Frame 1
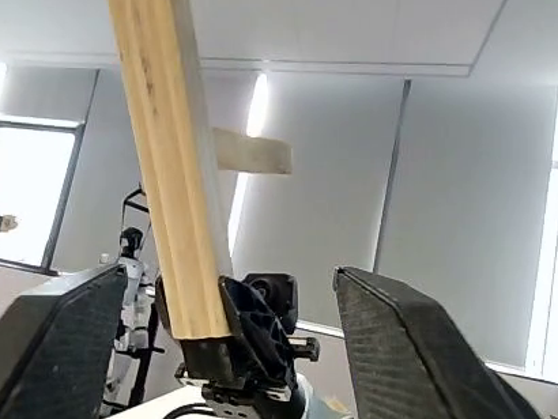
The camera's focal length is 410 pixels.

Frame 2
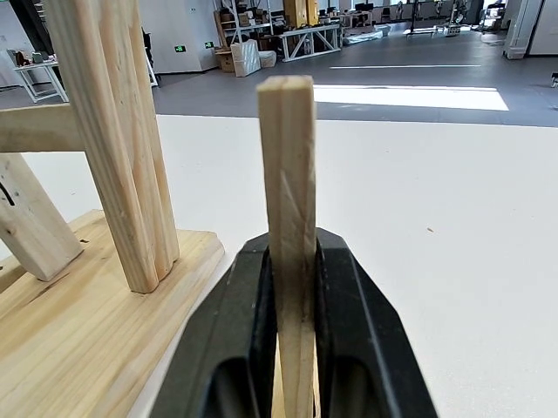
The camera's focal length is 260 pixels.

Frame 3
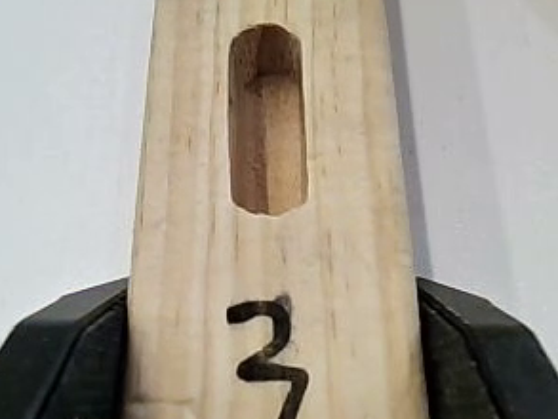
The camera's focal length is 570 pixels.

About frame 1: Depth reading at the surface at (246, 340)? 28.5 centimeters.
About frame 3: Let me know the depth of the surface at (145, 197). 8.7 centimeters.
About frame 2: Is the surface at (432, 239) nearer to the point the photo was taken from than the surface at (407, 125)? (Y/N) Y.
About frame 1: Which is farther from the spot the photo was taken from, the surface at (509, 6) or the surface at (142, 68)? The surface at (509, 6).
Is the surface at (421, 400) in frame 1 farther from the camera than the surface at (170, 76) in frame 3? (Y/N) N.
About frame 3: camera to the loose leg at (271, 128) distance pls 10.8 centimeters.
